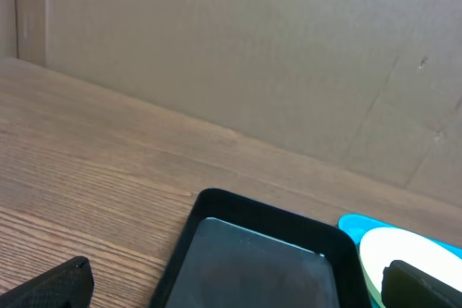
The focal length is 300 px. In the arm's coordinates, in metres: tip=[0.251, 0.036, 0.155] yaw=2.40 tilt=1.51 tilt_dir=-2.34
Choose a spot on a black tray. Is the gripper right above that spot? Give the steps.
Black tray: at (318, 240)
Spot straight below the gripper: below the image
Gap right in the image ≈ 0.149 m
Gap up in the image ≈ 0.209 m
Image right, in the arm's axes = (cos(yaw), sin(yaw)) = (cos(2.40), sin(2.40)) = (-0.737, 0.675)
Image up, in the arm's axes = (-sin(yaw), cos(yaw)) = (-0.675, -0.737)
Move = gap right * image right + gap up * image up = 0.149 * (-0.737, 0.675) + 0.209 * (-0.675, -0.737) = (-0.251, -0.053) m
Goal = tip + move = (0.251, 0.036) + (-0.251, -0.053) = (0.000, -0.017) m
Distance to move = sqrt((-0.251)^2 + (-0.053)^2) = 0.257 m
Lined up (within 0.02 m)? 0.257 >= 0.02, so no
